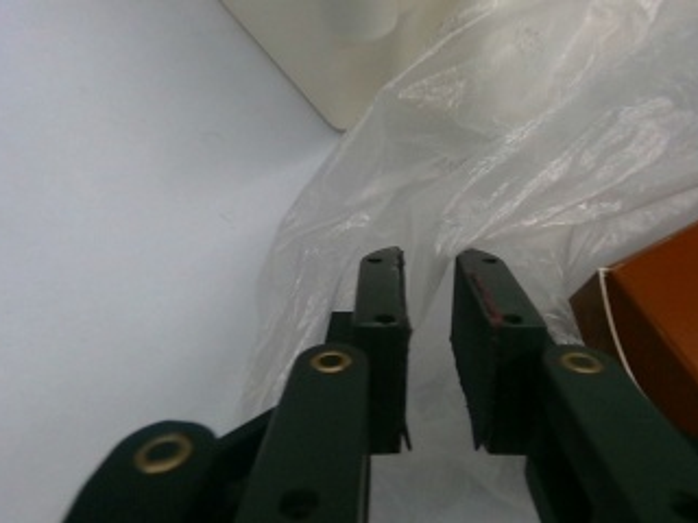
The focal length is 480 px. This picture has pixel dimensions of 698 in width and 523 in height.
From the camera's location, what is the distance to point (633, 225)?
137 mm

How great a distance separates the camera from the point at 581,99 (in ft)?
0.563

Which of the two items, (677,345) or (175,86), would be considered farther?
(175,86)

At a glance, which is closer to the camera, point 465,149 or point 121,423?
point 121,423

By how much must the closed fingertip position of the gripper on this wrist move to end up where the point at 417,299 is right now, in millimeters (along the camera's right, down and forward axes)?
(1, 2, 11)

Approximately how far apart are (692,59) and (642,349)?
0.160 meters

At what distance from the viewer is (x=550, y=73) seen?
17.6cm

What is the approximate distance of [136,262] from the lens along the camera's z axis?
5.81 inches

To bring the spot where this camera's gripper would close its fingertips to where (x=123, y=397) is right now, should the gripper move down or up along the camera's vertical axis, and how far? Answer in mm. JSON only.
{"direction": "down", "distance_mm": 29}

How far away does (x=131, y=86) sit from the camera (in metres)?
0.182

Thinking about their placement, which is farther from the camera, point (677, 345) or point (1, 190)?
point (1, 190)

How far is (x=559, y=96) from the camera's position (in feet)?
0.565

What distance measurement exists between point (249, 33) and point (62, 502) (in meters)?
0.171

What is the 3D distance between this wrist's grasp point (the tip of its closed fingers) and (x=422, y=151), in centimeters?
6.6

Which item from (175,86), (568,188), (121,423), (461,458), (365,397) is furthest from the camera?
(175,86)

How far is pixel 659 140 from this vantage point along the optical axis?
0.160 meters

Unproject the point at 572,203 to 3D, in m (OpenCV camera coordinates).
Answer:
(0.071, -0.018, 0.145)

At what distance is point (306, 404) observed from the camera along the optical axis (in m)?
0.061

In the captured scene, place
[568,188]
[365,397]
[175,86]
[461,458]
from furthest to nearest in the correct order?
[175,86] > [568,188] > [461,458] > [365,397]

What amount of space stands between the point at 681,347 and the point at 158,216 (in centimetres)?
14.4

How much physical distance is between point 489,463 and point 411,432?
1.8 centimetres

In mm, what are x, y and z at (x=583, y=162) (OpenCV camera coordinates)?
(81, -34, 157)

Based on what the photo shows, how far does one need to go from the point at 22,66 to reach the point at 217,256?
0.119 meters

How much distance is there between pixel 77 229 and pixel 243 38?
9.9cm

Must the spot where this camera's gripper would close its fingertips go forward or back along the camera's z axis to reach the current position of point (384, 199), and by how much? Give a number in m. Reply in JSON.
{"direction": "forward", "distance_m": 0.037}

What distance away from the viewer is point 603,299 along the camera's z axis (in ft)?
0.296

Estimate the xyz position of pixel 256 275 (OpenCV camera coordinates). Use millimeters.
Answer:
(-27, 4, 144)
